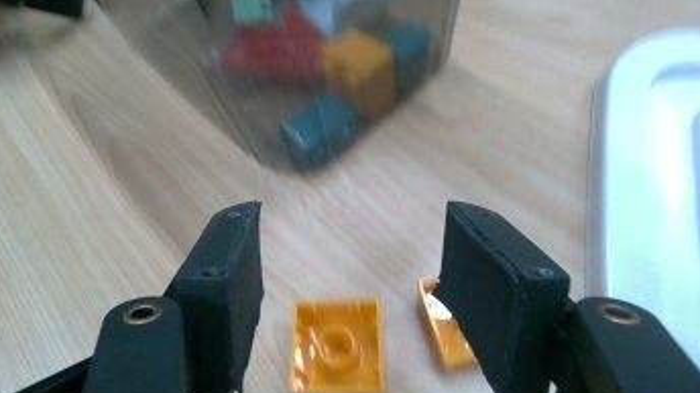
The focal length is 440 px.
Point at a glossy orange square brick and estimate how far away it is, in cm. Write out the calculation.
Position in the image: (338, 349)
Edges: (292, 348), (381, 348)
Apparent span = 381 - 292 = 89 px
Actual span ≈ 3.3 cm
Depth = focal length · actual span / apparent span = 440 · 3.3 / 89 = 16.3 cm
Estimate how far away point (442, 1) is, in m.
0.195
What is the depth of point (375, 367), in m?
0.157
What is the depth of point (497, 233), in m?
0.085
